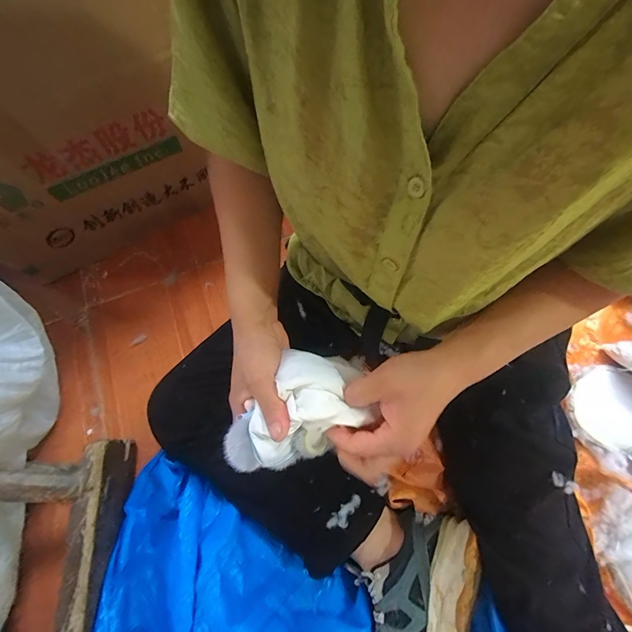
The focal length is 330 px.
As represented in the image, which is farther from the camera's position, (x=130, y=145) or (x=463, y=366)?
(x=130, y=145)

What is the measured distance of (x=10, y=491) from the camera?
0.42 metres

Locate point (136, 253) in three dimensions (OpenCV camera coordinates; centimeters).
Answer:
(-38.1, -13.3, 70.8)

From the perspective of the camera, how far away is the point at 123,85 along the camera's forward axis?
46.2 cm

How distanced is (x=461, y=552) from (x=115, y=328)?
0.68 meters

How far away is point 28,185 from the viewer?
51.2 centimetres

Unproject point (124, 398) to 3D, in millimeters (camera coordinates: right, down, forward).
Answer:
(-347, 150, 605)

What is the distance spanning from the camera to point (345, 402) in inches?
11.96

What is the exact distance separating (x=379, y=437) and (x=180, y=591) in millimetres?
387

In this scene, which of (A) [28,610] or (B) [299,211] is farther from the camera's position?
(A) [28,610]

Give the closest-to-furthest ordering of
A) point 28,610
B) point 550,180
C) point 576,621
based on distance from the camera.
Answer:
point 550,180, point 576,621, point 28,610

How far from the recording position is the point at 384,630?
1.412 feet

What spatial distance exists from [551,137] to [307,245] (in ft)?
0.70

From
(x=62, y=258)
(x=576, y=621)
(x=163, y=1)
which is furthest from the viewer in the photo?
(x=62, y=258)

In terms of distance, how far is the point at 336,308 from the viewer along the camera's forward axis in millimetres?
489

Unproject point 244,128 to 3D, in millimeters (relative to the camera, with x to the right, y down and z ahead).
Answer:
(-58, -152, 270)

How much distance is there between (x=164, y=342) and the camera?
2.132 ft

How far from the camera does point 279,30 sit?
19.4 centimetres

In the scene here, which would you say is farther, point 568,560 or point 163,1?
point 163,1

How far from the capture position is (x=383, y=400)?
29.2 cm

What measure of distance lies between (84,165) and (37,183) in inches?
2.91

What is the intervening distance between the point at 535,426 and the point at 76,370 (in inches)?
29.18

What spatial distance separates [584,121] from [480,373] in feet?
0.64
